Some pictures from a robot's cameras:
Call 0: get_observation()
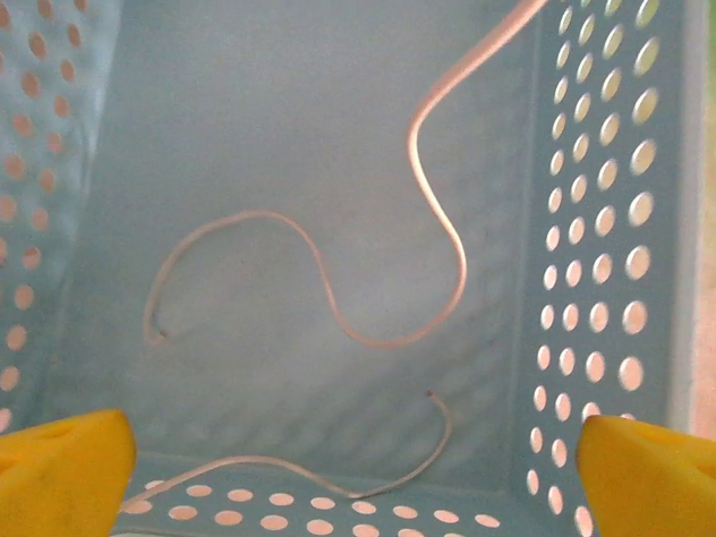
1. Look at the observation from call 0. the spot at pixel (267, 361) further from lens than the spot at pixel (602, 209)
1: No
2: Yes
2
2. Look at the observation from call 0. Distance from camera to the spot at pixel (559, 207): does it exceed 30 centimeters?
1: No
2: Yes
1
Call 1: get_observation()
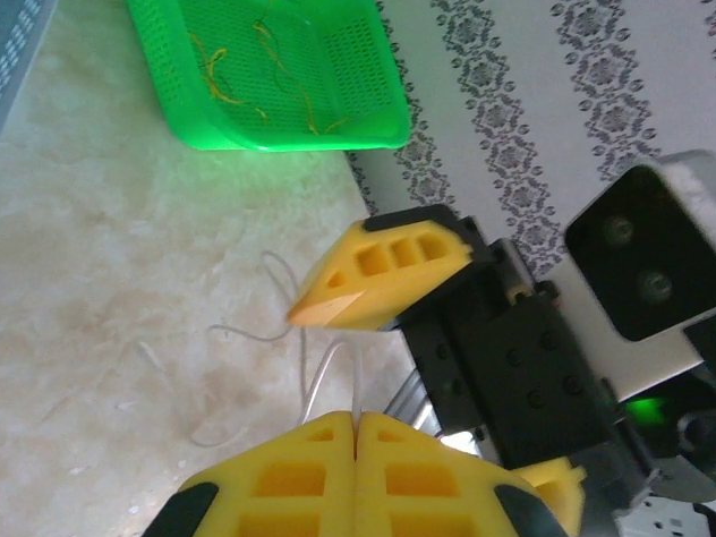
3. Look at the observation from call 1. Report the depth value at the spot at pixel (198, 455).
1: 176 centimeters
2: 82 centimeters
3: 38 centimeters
3
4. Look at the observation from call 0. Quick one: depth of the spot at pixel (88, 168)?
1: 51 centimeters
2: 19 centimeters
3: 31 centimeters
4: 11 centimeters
2
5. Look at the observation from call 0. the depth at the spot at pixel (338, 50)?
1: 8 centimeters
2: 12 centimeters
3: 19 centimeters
3
